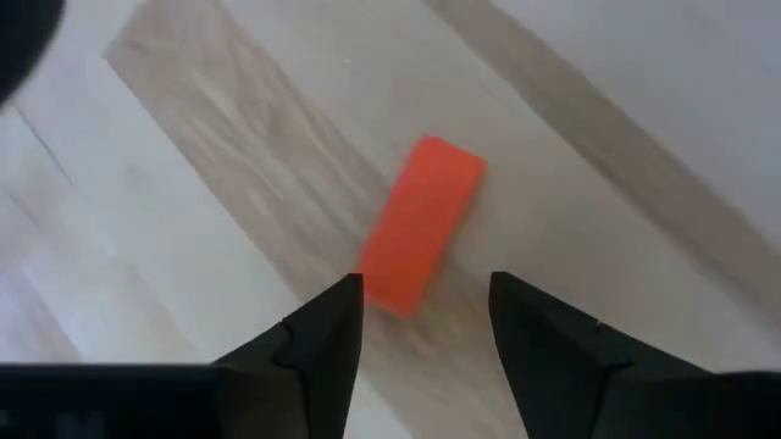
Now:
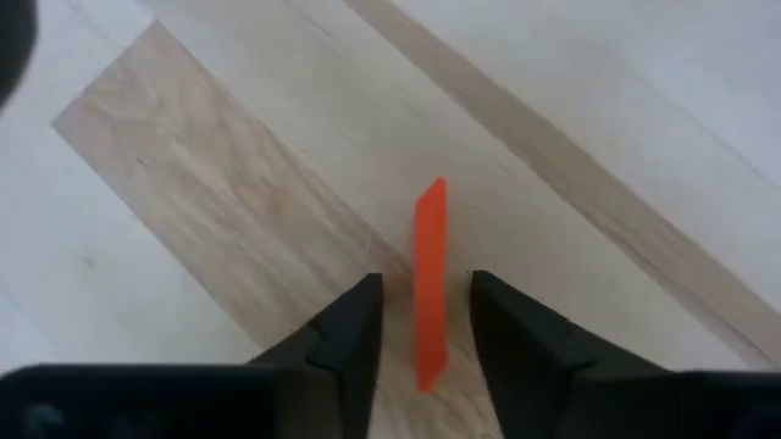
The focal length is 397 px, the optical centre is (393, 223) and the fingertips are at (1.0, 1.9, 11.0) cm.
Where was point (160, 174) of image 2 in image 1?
[184, 99]
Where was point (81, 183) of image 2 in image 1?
[128, 110]
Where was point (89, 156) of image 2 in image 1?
[133, 86]
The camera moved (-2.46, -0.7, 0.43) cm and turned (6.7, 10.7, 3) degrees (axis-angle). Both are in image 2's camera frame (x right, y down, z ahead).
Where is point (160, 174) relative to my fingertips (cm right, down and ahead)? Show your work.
Same point in image 1: (184, 99)
Lens distortion: small
Corrected for the turn = (184, 99) rotated by (-6.7, -10.7, -3) degrees = (80, 150)
Shift in x = 80 - 160 = -80 px
Pixels from centre = 80 - 393 = -313 px
Depth = (focal length · move right - pixels from centre · move ahead) / shift = (397 · (-2.46) - (-313) · 0.43) / (-80) = (-976.62 - (-134.59)) / (-80) = -842.03 / (-80) = 10.5 cm
Right of the camera = (x - centre x) · depth / focal length = (160 - 393) · 10.5 / 397 = -6.2 cm
Down from the camera = (y - centre y) · depth / focal length = (174 - 223) · 10.5 / 397 = -1.3 cm
Offset = (right, down, depth) - fingertips = (-6.2, -1.3, 10.5) - (1.0, 1.9, 11.0) = (-7.2, -3.2, -0.5) cm
Would the fingertips close on that exact spot? no
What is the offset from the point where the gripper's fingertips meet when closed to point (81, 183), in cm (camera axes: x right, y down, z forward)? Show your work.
Same point in image 1: (128, 110)
Lens distortion: small
Corrected for the turn = (128, 110) rotated by (-6.7, -10.7, -3) degrees = (8, 163)
Shift in x = 8 - 81 = -73 px
Pixels from centre = 8 - 393 = -385 px
Depth = (focal length · move right - pixels from centre · move ahead) / shift = (397 · (-2.46) - (-385) · 0.43) / (-73) = (-976.62 - (-165.55)) / (-73) = -811.07 / (-73) = 11.1 cm
Right of the camera ≈ -8.9 cm
Down from the camera ≈ -1.1 cm
Offset = (right, down, depth) - fingertips = (-8.9, -1.1, 11.1) - (1.0, 1.9, 11.0) = (-9.9, -3.0, 0.1) cm
Would the fingertips close on that exact spot? no
